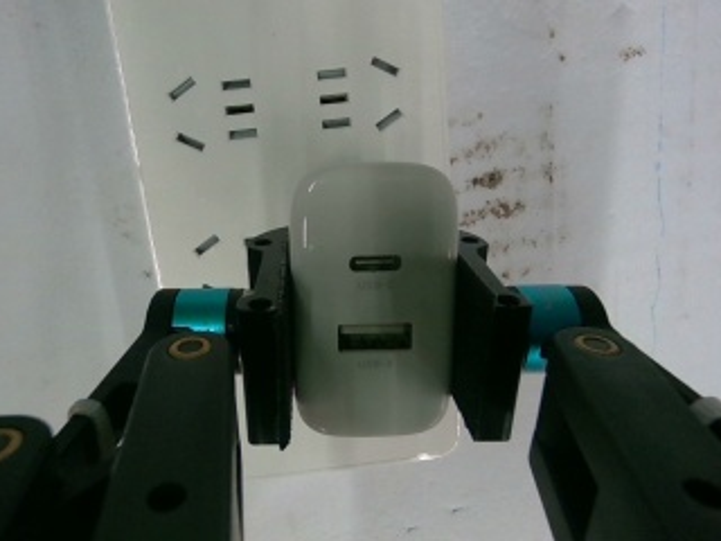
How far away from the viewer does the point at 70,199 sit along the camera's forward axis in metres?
0.153

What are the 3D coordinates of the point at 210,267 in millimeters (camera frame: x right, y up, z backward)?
(-43, 1, -135)

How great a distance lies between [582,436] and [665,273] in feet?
0.485

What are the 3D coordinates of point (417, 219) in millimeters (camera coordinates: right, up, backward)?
(11, 10, -94)

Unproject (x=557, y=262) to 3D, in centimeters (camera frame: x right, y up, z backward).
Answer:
(6.9, 0.3, -18.0)

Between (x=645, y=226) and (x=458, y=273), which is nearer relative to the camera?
(x=458, y=273)

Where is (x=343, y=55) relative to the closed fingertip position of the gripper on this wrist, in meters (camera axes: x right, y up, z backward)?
(-0.003, 0.063, -0.015)

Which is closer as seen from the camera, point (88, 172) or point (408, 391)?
point (408, 391)

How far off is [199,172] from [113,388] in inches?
2.92

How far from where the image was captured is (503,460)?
7.71 inches

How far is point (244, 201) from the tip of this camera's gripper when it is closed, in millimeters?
44

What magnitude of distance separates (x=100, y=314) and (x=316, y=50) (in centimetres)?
11.3

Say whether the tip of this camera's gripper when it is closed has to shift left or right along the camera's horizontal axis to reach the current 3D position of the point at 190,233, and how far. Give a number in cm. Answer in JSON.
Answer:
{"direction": "left", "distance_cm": 4.6}

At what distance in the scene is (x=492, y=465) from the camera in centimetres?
19.6

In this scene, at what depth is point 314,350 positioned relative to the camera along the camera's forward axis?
0.322ft

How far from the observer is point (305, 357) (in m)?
0.099

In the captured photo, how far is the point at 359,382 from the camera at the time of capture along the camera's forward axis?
9.9 cm

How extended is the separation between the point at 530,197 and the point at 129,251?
0.452ft

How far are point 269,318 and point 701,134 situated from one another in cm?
17.1

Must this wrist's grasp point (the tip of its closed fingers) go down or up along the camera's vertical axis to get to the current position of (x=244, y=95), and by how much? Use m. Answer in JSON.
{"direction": "up", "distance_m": 0.052}

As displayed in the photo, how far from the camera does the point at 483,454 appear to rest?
0.194 metres

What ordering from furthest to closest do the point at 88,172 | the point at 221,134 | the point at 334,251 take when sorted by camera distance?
1. the point at 88,172
2. the point at 221,134
3. the point at 334,251

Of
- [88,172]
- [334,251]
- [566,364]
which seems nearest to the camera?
[566,364]

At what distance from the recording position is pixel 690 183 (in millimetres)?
180

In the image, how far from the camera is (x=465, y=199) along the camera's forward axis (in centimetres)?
17.0

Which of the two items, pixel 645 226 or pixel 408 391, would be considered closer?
pixel 408 391
